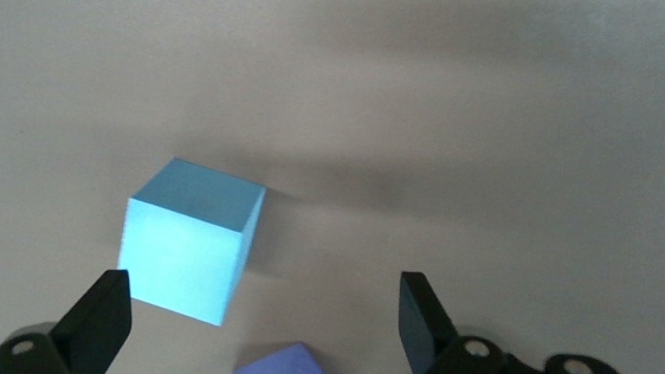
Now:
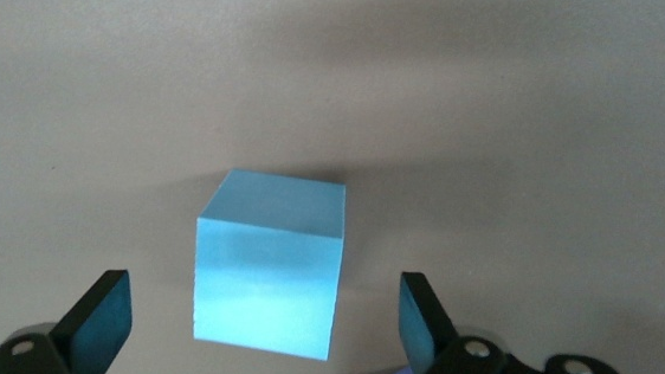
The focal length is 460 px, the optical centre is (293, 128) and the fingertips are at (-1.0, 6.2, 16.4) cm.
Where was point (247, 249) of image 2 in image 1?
[168, 230]
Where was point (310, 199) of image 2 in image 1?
[231, 194]
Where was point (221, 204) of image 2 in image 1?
[153, 189]
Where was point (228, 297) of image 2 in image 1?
[148, 265]
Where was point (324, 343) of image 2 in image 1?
[219, 313]
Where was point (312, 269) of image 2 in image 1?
[215, 253]
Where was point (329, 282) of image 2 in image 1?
[225, 265]
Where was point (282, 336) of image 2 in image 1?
[187, 302]
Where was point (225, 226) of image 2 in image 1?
[152, 209]
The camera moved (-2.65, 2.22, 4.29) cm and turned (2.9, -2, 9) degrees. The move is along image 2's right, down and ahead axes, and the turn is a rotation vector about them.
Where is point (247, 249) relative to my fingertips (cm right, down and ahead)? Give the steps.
Same point in image 1: (168, 230)
Lens distortion: small
With the camera's turn undone = (168, 230) rotated by (-2.9, 2, -9) degrees = (203, 271)
Disparity in x = 203 − 247 = -44 px
Pixels from centre = 203 − 293 = -90 px
Depth = (focal length × move right − pixels from centre × move ahead) / disparity = (460 × (-2.65) − (-90) × 4.29) / (-44) = (-1219 − (-386.1)) / (-44) = -832.9 / (-44) = 18.9 cm
Right of the camera = (x − centre x) × depth / focal length = (247 − 293) × 18.9 / 460 = -1.9 cm
Down from the camera = (y − centre y) × depth / focal length = (249 − 128) × 18.9 / 460 = 5.0 cm
From the fingertips = (right, down, depth) − fingertips = (-1.9, 5.0, 18.9) − (-1.0, 6.2, 16.4) = (-0.9, -1.2, 2.5) cm
If I closed now, would that point be between the fingertips? no
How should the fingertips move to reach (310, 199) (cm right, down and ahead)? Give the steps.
Same point in image 1: (231, 194)
Lens distortion: small
With the camera's turn undone = (231, 194) rotated by (-2.9, 2, -9) degrees = (260, 225)
Disparity in x = 260 − 310 = -50 px
Pixels from centre = 260 − 293 = -33 px
Depth = (focal length × move right − pixels from centre × move ahead) / disparity = (460 × (-2.65) − (-33) × 4.29) / (-50) = (-1219 − (-141.57)) / (-50) = -1077.43 / (-50) = 21.5 cm
Right of the camera = (x − centre x) × depth / focal length = (310 − 293) × 21.5 / 460 = 0.8 cm
Down from the camera = (y − centre y) × depth / focal length = (199 − 128) × 21.5 / 460 = 3.3 cm
From the fingertips = (right, down, depth) − fingertips = (0.8, 3.3, 21.5) − (-1.0, 6.2, 16.4) = (1.8, -2.9, 5.1) cm
If I closed now, would that point be between the fingertips? no
